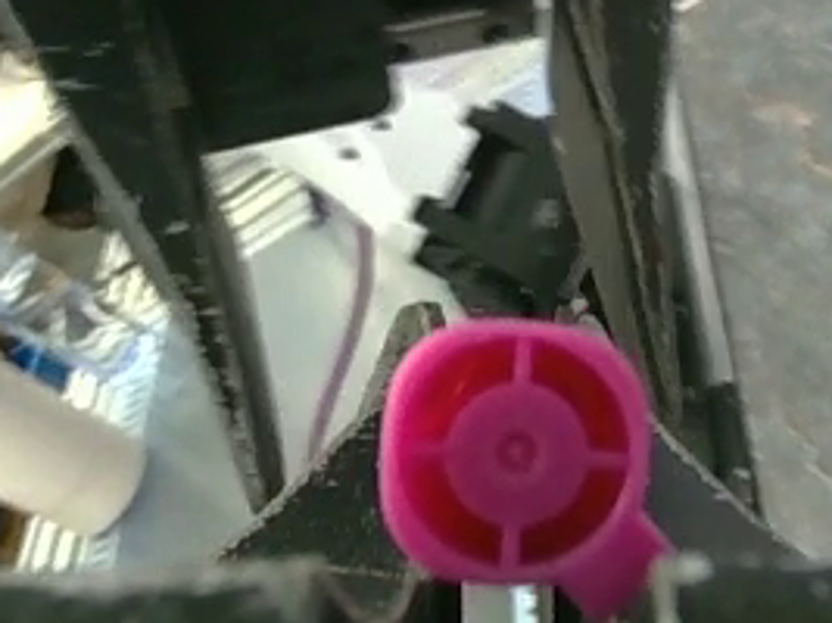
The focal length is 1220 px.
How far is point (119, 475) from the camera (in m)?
0.828
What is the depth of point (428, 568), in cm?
7.0
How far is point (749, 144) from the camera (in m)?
0.640
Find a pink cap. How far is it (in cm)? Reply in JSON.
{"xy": [518, 453], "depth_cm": 7.1}
